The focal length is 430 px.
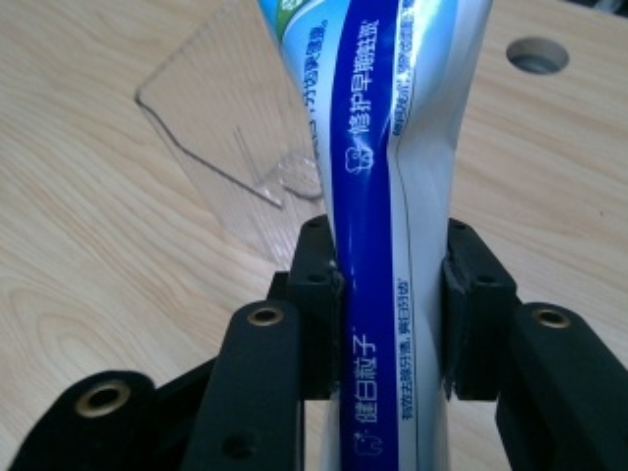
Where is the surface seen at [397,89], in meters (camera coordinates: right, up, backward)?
(0.015, 0.027, -0.077)

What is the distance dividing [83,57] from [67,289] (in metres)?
0.238

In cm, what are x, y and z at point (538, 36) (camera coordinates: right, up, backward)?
(19.1, 17.0, -34.6)

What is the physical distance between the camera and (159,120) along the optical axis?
20.5 cm

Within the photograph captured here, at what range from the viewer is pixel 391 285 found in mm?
79

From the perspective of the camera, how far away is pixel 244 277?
0.262m

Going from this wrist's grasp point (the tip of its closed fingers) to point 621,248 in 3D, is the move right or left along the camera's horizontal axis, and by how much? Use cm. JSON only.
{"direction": "right", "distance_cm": 16.4}

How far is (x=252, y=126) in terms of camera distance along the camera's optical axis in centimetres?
26.7

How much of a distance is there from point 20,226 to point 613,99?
0.433 meters

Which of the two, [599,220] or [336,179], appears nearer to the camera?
[336,179]

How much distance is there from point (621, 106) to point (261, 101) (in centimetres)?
25.9

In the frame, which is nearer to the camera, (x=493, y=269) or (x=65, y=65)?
(x=493, y=269)

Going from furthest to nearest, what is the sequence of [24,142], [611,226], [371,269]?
[24,142]
[611,226]
[371,269]

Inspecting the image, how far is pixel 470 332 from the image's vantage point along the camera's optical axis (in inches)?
2.97

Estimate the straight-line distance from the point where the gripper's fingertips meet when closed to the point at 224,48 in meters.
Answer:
0.164

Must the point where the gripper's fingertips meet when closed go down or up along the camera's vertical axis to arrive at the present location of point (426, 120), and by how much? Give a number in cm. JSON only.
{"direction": "up", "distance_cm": 2.8}

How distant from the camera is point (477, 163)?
283mm

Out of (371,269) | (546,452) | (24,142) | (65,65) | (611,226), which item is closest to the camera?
(546,452)

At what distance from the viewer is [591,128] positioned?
0.940 ft

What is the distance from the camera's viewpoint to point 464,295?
0.245 feet

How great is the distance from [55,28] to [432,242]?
48.7cm

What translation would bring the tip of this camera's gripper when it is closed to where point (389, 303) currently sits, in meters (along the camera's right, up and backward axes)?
(-0.004, -0.006, 0.033)

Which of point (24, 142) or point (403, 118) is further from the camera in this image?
point (24, 142)

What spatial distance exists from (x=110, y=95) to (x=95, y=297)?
187mm

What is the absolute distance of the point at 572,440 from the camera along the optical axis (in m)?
0.050

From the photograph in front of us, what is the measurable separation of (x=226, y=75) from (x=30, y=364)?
0.640 feet

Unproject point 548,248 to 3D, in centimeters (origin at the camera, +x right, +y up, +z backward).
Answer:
(14.1, -0.8, -24.4)
